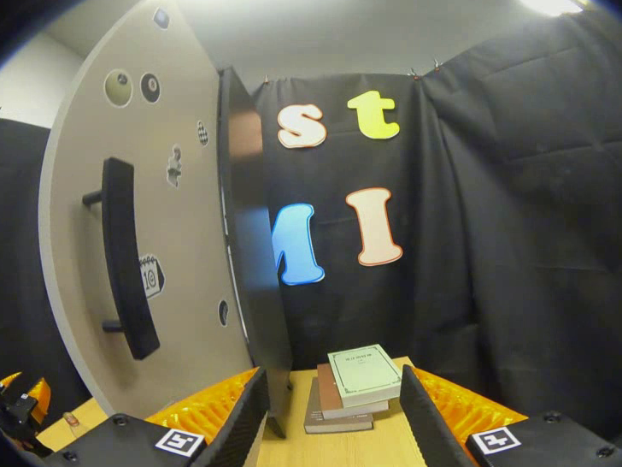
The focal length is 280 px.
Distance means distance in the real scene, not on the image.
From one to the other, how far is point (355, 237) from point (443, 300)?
0.387 m

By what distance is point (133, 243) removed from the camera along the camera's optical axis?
144mm

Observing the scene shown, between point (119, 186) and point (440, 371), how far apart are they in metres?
1.074

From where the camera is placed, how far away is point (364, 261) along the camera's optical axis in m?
0.850

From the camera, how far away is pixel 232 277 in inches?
16.73

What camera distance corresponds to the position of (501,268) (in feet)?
2.113

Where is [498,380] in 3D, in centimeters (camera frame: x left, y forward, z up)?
(-58.9, 58.3, -51.3)

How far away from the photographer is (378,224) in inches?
34.06

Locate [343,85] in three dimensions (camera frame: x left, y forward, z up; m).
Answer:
(-0.116, 0.960, 0.692)

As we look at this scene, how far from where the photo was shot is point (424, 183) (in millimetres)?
864

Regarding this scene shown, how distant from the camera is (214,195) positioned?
1.295 ft

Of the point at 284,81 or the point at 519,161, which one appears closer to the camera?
the point at 519,161

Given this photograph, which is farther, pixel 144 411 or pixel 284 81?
pixel 284 81

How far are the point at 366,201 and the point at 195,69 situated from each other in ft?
2.250

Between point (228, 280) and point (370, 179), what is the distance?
2.133ft

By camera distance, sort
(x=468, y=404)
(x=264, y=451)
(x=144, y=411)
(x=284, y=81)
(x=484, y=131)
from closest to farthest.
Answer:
(x=468, y=404), (x=144, y=411), (x=264, y=451), (x=484, y=131), (x=284, y=81)

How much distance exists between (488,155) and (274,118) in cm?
74.5

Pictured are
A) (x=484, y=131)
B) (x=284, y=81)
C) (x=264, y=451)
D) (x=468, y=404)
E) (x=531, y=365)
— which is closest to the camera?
(x=468, y=404)

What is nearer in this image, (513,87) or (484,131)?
(513,87)

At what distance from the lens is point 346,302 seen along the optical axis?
0.833 metres

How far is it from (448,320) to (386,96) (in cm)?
99.8

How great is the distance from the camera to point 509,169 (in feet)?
1.988

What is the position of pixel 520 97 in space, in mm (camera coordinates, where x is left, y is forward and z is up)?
(-581, 510, 470)
